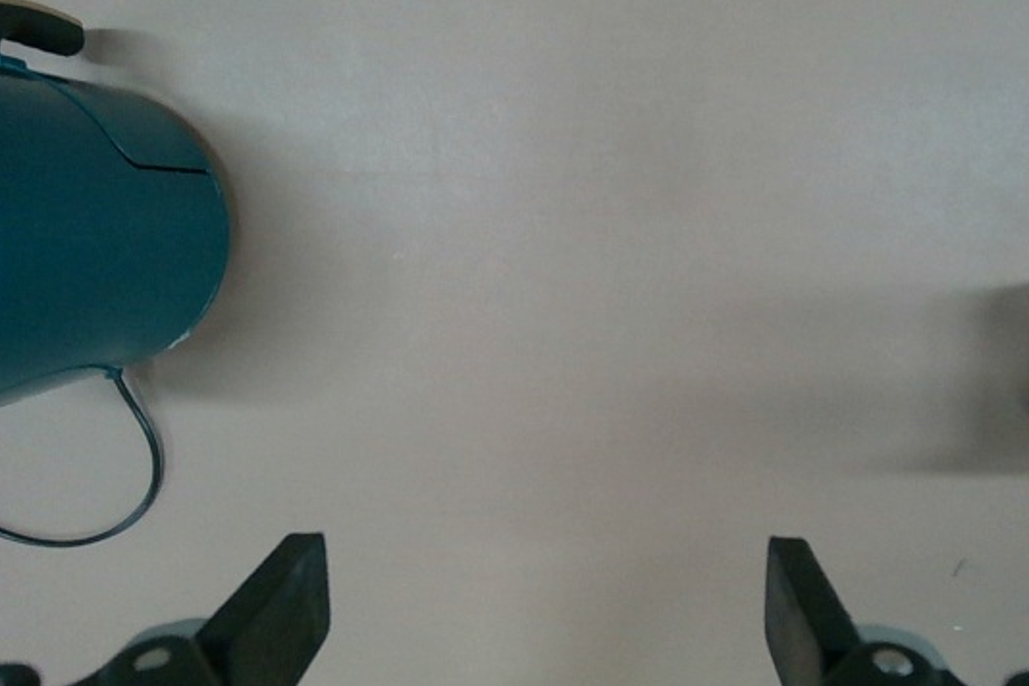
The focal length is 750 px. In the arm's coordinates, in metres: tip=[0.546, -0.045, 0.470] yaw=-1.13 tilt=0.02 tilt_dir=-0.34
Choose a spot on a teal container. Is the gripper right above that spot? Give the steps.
Teal container: at (97, 197)
Going straight down, the gripper lands at: (575, 334)
Gap right in the image ≈ -0.289 m
Gap up in the image ≈ 0.112 m
Image right, in the arm's axes = (cos(yaw), sin(yaw)) = (cos(-1.13), sin(-1.13)) = (0.427, -0.904)
Image up, in the arm's axes = (-sin(yaw), cos(yaw)) = (0.904, 0.427)
Move = gap right × image right + gap up × image up = -0.289 × (0.427, -0.904) + 0.112 × (0.904, 0.427) = (-0.022, 0.309) m
New position = tip + move = (0.546, -0.045) + (-0.022, 0.309) = (0.524, 0.264) m
Distance to move = √((-0.022)² + 0.309²) = 0.310 m
Lined up (within 0.02 m)? 0.310 ≥ 0.02, so no
